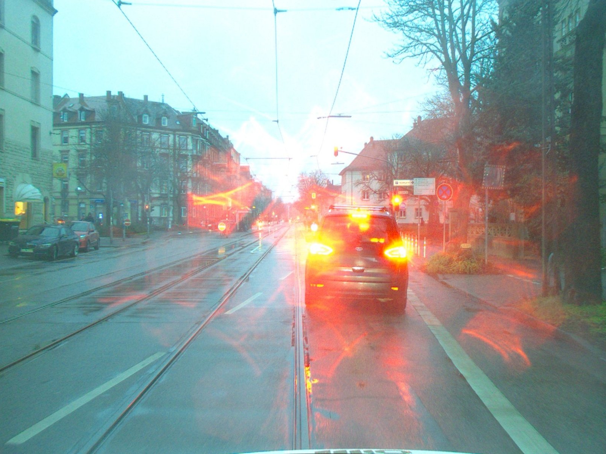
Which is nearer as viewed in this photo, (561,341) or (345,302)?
(561,341)

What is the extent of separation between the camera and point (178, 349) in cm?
747

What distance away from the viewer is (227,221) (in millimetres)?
52929

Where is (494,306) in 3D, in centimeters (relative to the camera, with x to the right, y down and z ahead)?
(384, 152, 1214)

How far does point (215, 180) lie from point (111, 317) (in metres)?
42.7

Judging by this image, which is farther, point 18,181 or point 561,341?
point 18,181

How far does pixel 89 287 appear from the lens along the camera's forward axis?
14606mm

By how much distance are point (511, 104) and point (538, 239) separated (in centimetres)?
596

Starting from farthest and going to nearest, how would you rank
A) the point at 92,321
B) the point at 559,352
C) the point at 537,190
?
the point at 537,190, the point at 92,321, the point at 559,352

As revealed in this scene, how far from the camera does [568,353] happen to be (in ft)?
25.3

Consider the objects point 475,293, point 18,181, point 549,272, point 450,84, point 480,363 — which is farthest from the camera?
point 18,181

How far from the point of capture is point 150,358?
22.9 ft

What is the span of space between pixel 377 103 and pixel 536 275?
24257mm

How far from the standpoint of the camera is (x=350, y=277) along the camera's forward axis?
33.5 ft

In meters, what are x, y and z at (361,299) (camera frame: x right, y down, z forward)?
(0.98, 1.16, 10.24)

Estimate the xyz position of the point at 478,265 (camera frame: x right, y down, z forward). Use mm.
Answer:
(5491, 1157, 18900)

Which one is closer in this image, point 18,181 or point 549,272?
point 549,272

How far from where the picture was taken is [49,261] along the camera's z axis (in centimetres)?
2653

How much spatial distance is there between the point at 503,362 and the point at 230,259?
1829 inches

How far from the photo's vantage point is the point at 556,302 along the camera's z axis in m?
10.4

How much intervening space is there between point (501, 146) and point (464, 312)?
14.3 meters

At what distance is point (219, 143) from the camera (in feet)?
171

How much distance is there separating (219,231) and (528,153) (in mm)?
31884
